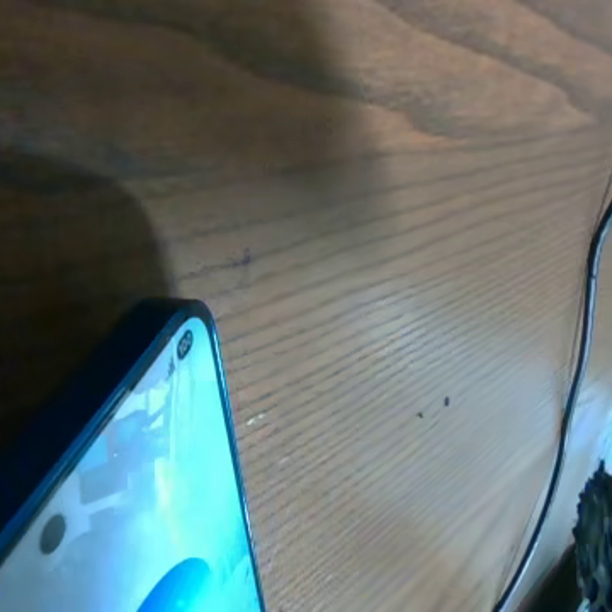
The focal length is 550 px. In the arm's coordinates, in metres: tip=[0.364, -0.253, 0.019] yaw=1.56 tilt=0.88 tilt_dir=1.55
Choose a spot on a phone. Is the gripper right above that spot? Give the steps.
Phone: pixel (99, 526)
Going straight down, the gripper lands at: (242, 427)
Gap right in the image ~ -0.036 m
Gap up in the image ~ 0.018 m (as if seen from straight overhead; perspective puts the point's pixel below the landing spot)
Image right, in the arm's axes = (cos(yaw), sin(yaw)) = (cos(1.56), sin(1.56)) = (0.011, 1.000)
Image up, in the arm's axes = (-sin(yaw), cos(yaw)) = (-1.000, 0.011)
Move = gap right * image right + gap up * image up = -0.036 * (0.011, 1.000) + 0.018 * (-1.000, 0.011) = (-0.018, -0.036) m
Goal = tip + move = (0.364, -0.253) + (-0.018, -0.036) = (0.346, -0.289) m
Distance to move = sqrt((-0.018)**2 + (-0.036)**2) = 0.040 m
Lined up (within 0.02 m)? 0.040 >= 0.02, so no
